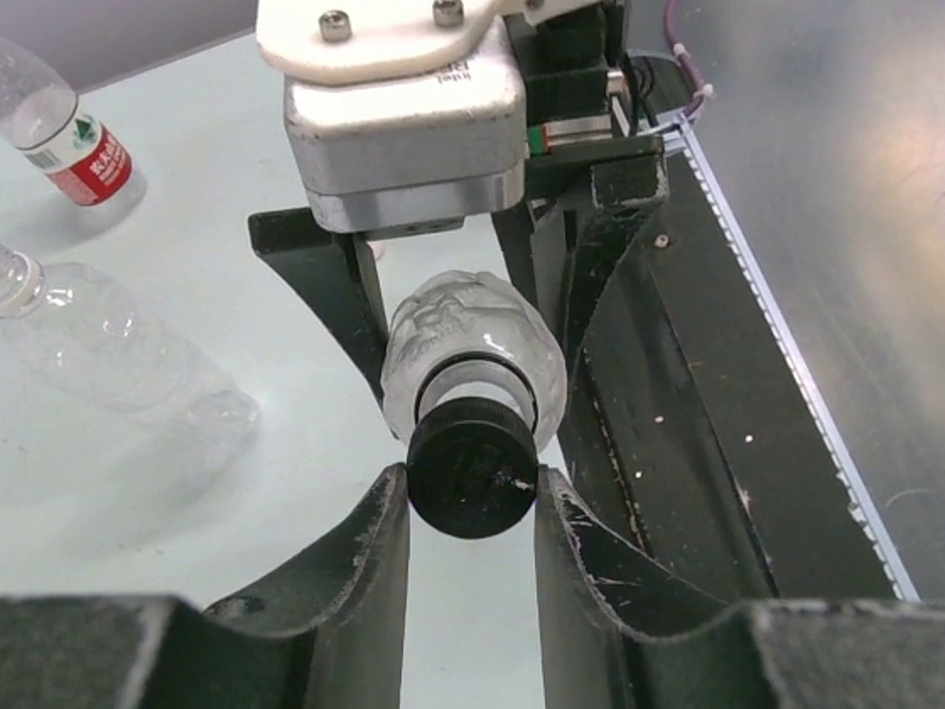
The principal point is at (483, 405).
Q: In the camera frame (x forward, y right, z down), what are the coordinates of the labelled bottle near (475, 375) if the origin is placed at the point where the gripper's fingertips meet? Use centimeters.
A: (2.6, 0.0, -2.5)
